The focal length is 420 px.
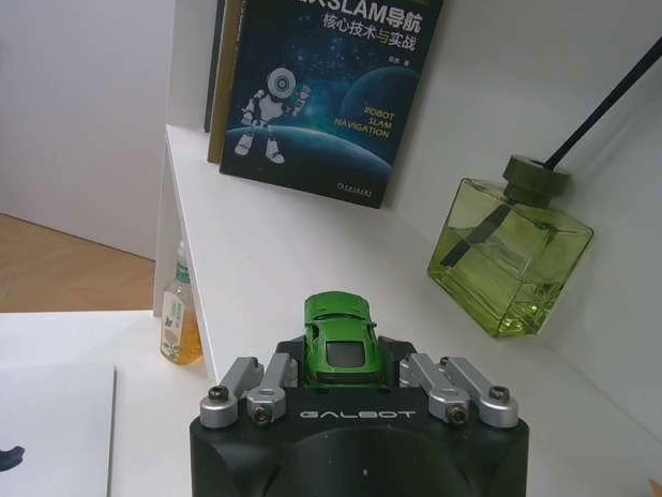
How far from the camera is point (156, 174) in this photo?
6.630 ft

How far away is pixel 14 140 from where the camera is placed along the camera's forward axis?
6.735ft

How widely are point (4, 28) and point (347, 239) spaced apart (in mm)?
2265

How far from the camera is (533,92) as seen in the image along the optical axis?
32.3 cm

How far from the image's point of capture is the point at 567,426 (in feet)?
0.77

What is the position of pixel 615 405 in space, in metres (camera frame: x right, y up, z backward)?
(0.178, -0.098, -0.261)

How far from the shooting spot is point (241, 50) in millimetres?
418

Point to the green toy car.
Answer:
[339, 332]

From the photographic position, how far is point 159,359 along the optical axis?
25.77 inches

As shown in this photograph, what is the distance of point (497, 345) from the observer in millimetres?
291

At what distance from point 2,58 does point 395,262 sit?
234.5cm

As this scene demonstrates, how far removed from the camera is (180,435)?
54.4cm

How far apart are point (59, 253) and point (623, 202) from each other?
243.0 centimetres

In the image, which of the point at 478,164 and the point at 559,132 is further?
the point at 478,164

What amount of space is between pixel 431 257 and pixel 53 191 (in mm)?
2387

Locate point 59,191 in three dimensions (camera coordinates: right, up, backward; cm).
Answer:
(-142.1, 30.1, -215.1)

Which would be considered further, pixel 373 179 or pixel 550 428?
pixel 373 179

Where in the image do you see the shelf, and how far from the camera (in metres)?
(307, 253), 0.348 metres

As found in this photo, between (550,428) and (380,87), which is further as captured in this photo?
(380,87)
